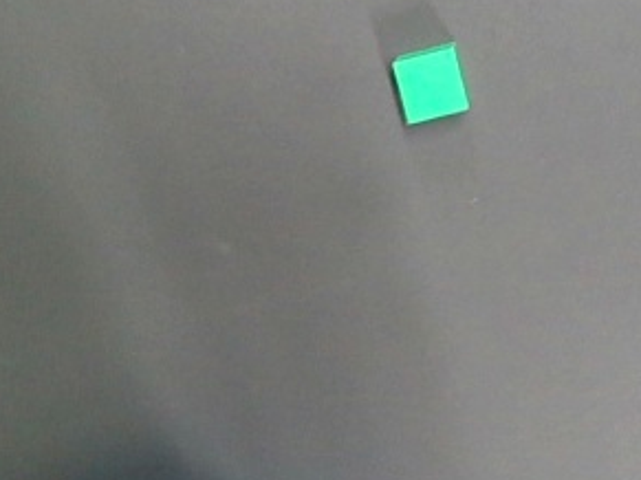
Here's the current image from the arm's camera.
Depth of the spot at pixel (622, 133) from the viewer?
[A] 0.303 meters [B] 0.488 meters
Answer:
[B]
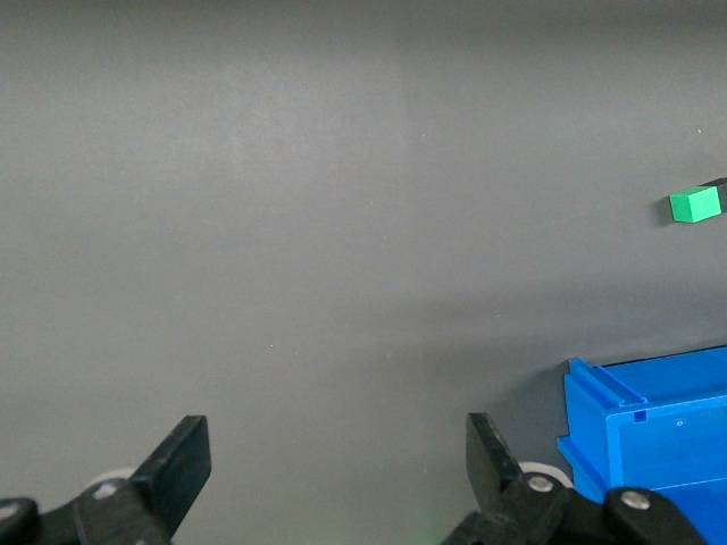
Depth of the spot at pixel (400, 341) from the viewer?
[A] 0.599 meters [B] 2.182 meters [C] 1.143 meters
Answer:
[A]
